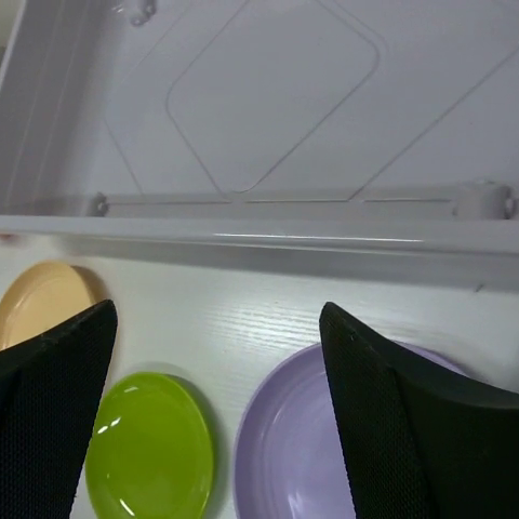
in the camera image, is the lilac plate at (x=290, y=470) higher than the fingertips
no
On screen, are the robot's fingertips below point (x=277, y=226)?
yes
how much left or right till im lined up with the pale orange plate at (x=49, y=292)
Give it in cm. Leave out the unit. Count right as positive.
-22.3
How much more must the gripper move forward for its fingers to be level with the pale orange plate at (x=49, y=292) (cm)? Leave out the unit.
21.9
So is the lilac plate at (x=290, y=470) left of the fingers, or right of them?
right
